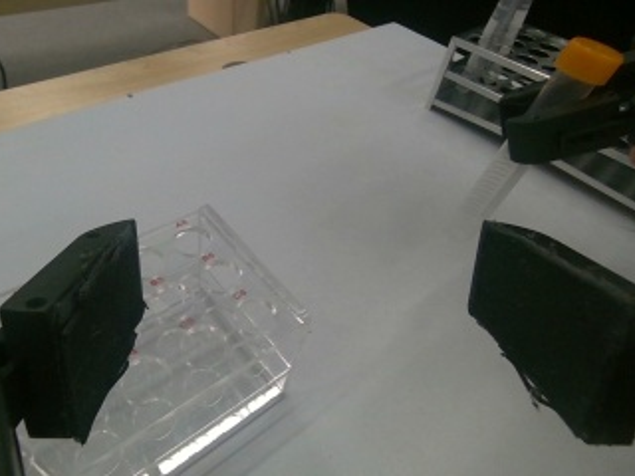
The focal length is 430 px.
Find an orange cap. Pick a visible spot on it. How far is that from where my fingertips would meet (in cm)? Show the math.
Where the fingertips would meet: pixel (300, 245), depth ~ 11.2 cm
Orange cap: pixel (590, 62), depth ~ 17.1 cm
Ahead = object depth - fingertip depth = 17.1 - 11.2 = 5.9 cm
Right of the fingertips ~ 12.2 cm
Down from the fingertips ~ -7.2 cm
Total distance = sqrt(ahead**2 + right**2 + down**2) = sqrt(5.9**2 + 12.2**2 + (-7.2)**2) = 15.3 cm
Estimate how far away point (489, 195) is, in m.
0.222
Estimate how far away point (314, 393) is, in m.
0.227
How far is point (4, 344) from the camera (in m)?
0.066
